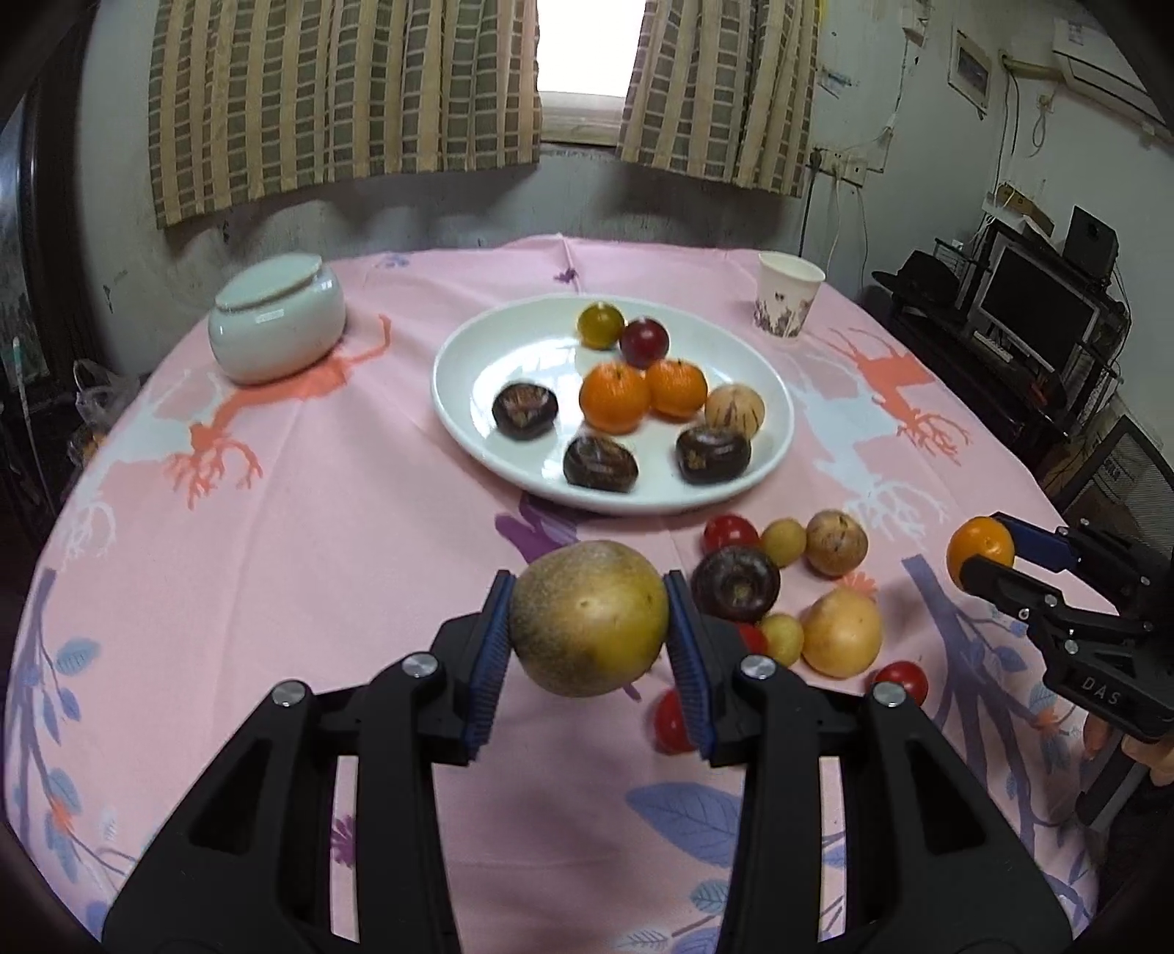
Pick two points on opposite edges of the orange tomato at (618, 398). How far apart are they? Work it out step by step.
Actual size ≈ 4.5 cm
Edge pixels: (579, 398), (650, 398)
Size in the image = 650 - 579 = 71 px
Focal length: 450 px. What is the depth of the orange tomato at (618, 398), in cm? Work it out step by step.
Distance = focal length × actual size / size in the image = 450 × 4.5 / 71 = 28.5 cm
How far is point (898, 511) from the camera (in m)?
0.270
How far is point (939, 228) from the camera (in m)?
1.009
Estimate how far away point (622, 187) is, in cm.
90.0
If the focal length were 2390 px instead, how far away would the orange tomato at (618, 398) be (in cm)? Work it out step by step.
Distance = focal length × actual size / size in the image = 2390 × 4.5 / 71 = 151.5 cm
